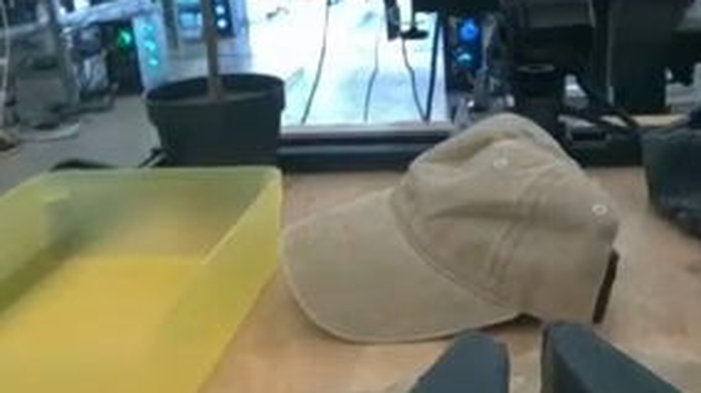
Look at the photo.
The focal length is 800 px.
Let me know the depth of the spot at x=181, y=198.
Answer: about 60.0 cm
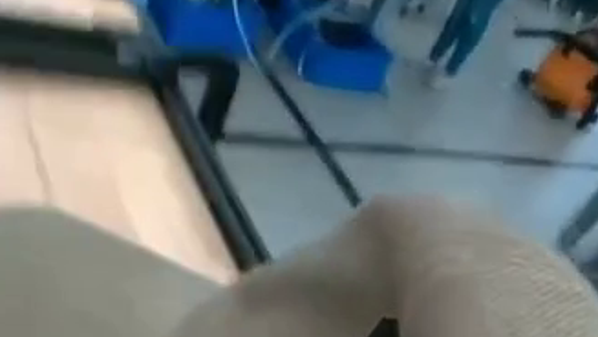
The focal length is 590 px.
Let me know the depth of the spot at x=511, y=101.
Answer: about 378.9 cm
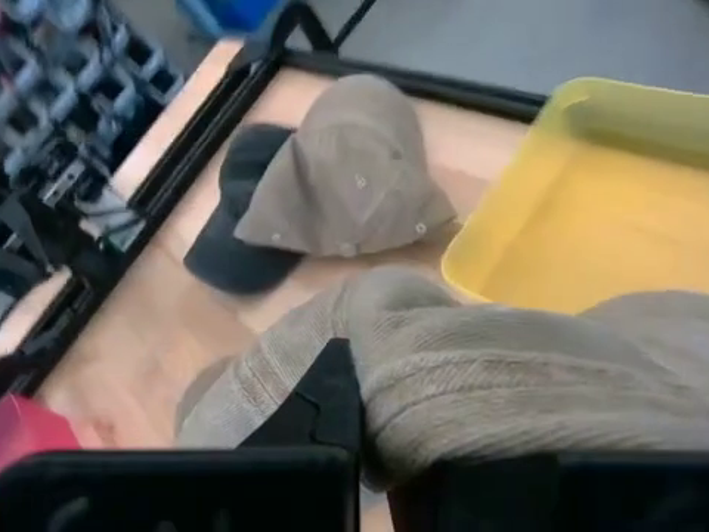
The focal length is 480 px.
Let me know the depth of the spot at x=522, y=296.
Answer: about 37.8 cm
